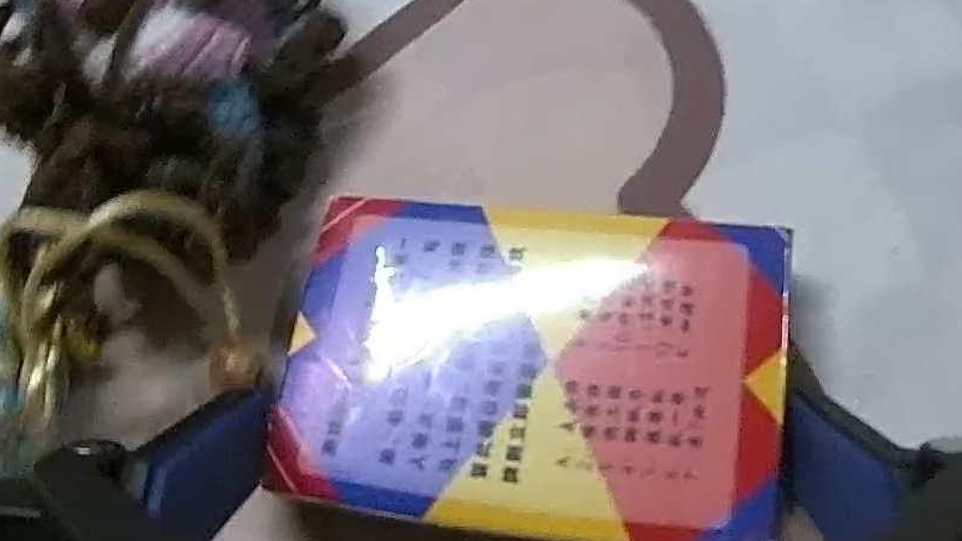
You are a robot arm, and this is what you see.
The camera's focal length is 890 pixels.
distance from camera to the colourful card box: 12.9 cm
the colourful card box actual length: 7.6 cm
